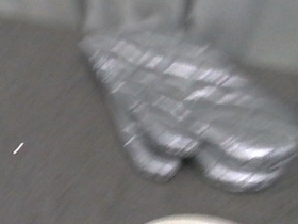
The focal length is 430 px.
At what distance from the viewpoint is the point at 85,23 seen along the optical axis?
2.125ft

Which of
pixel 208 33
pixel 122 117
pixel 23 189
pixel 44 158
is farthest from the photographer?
pixel 208 33

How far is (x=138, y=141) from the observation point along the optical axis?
45.9 cm

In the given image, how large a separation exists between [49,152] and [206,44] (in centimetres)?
26.7

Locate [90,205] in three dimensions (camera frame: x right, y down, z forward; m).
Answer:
(-0.056, 0.090, 0.402)

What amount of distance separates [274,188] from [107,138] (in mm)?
187

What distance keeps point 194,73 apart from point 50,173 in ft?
0.733

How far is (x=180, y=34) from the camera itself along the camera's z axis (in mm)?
599

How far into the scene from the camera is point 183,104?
0.496m

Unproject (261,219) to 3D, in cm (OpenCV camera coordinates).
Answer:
(11.0, 10.6, 42.7)

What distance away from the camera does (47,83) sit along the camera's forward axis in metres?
0.540

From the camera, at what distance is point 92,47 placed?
552mm

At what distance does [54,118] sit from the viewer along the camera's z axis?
490 millimetres

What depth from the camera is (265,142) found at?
0.442m

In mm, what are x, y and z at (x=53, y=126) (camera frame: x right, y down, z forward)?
(-109, 16, 479)

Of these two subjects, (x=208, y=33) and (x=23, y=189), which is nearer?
(x=23, y=189)

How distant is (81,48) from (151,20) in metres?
0.116

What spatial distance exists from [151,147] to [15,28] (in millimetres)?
314

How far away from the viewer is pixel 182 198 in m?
0.430

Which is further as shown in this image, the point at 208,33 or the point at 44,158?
the point at 208,33

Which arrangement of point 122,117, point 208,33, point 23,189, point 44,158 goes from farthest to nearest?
point 208,33, point 122,117, point 44,158, point 23,189

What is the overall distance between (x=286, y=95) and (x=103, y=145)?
269 mm

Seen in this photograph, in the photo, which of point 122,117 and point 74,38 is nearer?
point 122,117
